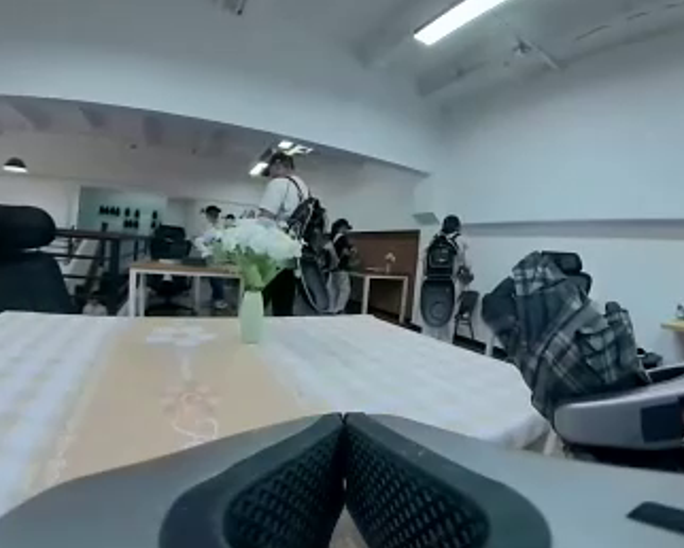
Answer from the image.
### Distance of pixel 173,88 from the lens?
Around 246 cm

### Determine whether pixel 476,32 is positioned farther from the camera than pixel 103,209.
No

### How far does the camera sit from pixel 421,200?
Around 396 cm

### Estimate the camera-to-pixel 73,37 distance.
Around 194 cm

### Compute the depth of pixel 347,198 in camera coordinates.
Around 538 cm

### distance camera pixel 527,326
Around 20 cm

